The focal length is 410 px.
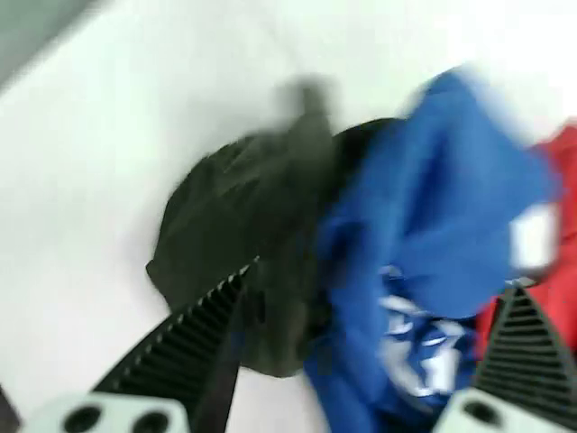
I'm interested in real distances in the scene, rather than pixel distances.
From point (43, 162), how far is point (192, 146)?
0.11 metres

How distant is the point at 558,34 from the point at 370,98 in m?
0.13

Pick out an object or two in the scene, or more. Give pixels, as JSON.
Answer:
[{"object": "blue shirt", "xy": [433, 207]}, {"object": "dark shirt", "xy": [243, 207]}]

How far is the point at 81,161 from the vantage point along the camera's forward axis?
0.939 ft

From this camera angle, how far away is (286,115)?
0.28 metres

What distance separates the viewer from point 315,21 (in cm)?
28.4

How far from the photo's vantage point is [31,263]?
28.1 centimetres

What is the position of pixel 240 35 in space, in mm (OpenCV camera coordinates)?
(-34, -128, 287)

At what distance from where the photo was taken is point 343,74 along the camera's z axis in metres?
0.28

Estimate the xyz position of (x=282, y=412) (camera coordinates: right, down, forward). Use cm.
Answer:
(-0.4, 12.6, 26.5)

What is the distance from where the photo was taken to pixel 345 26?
28.3cm

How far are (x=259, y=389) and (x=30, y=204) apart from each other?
202 mm

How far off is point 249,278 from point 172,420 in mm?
55

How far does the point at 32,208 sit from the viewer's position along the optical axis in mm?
285

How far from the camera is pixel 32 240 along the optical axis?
282 mm
